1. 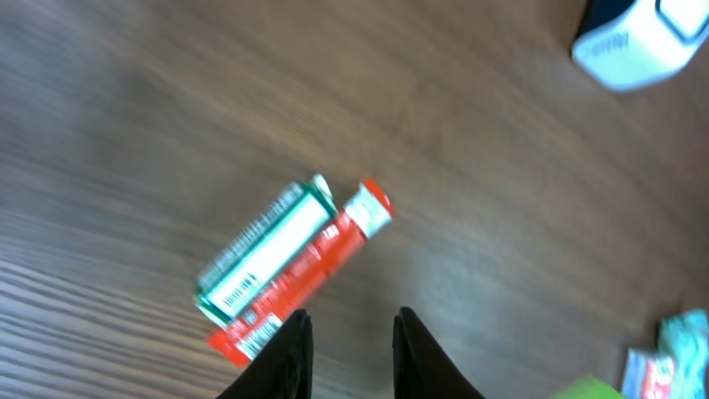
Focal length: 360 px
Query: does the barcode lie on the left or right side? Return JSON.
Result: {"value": "left"}
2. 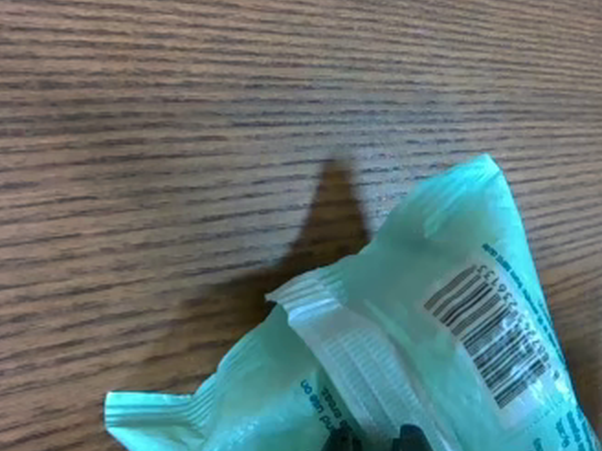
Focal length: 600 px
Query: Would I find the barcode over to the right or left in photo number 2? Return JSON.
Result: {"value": "right"}
